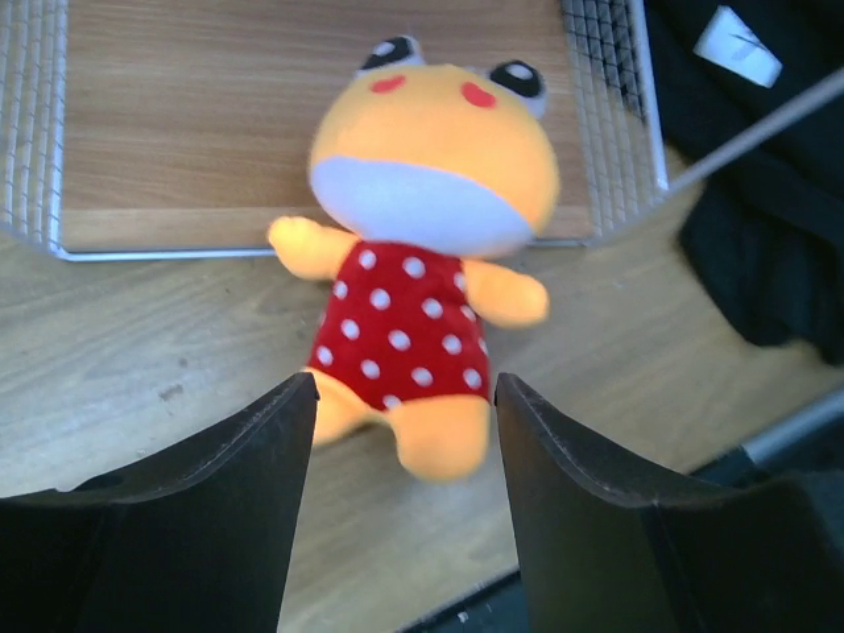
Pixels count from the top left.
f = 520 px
1. What lateral offset do the fingertips have to make up to be aligned with the red dotted outfit at (416,252)?
Right: 0.2 centimetres
2. The gripper needs to line up with the bottom board at (199,119); what side-to-side move does that take?
[a] left: 11.6 centimetres
[b] right: 11.6 centimetres
a
3. what's the forward distance to the red dotted outfit at (416,252) from the fingertips along the approach axis
[a] 8.9 centimetres
[b] 5.2 centimetres
a
4. By how much should the gripper move forward to bring its tips level with the bottom board at (199,119)?
[a] 36.6 centimetres
[b] 18.2 centimetres
b
